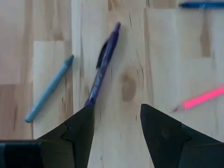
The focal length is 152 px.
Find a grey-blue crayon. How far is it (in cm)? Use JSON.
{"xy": [48, 89], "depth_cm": 17.0}
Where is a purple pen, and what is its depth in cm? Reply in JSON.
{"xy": [103, 63], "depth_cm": 17.4}
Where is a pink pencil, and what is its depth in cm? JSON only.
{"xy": [215, 92], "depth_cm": 18.9}
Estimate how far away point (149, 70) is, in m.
0.19
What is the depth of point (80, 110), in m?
0.09
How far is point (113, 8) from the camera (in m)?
0.19
